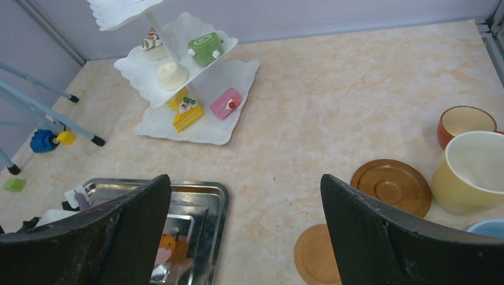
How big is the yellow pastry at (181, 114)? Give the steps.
Real size ≈ 6.6 cm
Endpoints: (173, 121), (198, 103)
Apparent size = √((198 − 173)² + (121 − 103)²) = 31 px
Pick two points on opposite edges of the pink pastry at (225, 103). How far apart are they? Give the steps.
Real size ≈ 6.8 cm
Endpoints: (214, 114), (238, 92)
Apparent size = √((238 − 214)² + (114 − 92)²) = 33 px
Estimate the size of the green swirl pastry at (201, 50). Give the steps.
Real size ≈ 5.6 cm
Endpoints: (192, 57), (219, 39)
Apparent size = √((219 − 192)² + (57 − 39)²) = 32 px
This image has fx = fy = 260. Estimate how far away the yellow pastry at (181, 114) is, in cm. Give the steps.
Depth = focal length × real size / apparent size = 260 × 6.6 / 31 = 55.4 cm
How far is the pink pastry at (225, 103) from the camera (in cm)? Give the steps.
Depth = focal length × real size / apparent size = 260 × 6.8 / 33 = 53.6 cm
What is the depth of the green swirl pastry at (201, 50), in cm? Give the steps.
Depth = focal length × real size / apparent size = 260 × 5.6 / 32 = 45.5 cm
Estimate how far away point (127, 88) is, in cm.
73.0
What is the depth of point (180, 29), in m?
0.519
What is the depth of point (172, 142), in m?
0.568
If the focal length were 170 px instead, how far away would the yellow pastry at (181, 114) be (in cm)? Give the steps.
Depth = focal length × real size / apparent size = 170 × 6.6 / 31 = 36.2 cm
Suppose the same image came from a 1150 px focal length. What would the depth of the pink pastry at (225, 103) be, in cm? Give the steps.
Depth = focal length × real size / apparent size = 1150 × 6.8 / 33 = 237.0 cm
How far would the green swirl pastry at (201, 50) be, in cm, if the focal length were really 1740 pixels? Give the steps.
Depth = focal length × real size / apparent size = 1740 × 5.6 / 32 = 304.5 cm
